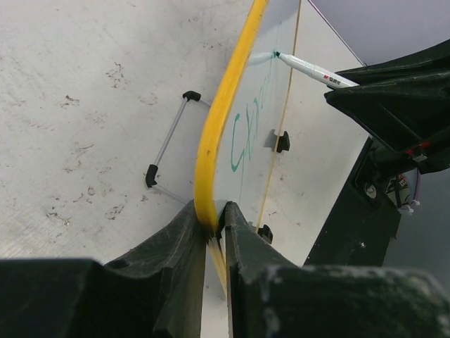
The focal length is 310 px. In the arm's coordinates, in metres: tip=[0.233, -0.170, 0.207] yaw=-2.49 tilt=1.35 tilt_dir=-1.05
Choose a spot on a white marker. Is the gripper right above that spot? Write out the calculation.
White marker: pixel (325, 77)
Where the gripper would land: (122, 260)
Gap right in the image ≈ 0.099 m
Gap up in the image ≈ 0.126 m
Image right, in the arm's axes = (cos(yaw), sin(yaw)) = (cos(-2.49), sin(-2.49)) = (-0.795, -0.606)
Image up, in the arm's axes = (-sin(yaw), cos(yaw)) = (0.606, -0.795)
Move = gap right * image right + gap up * image up = 0.099 * (-0.795, -0.606) + 0.126 * (0.606, -0.795) = (-0.002, -0.160) m
Goal = tip + move = (0.233, -0.170) + (-0.002, -0.160) = (0.231, -0.330) m
Length of the move = sqrt((-0.002)^2 + (-0.160)^2) = 0.160 m
Lined up (within 0.02 m)? 0.160 >= 0.02, so no
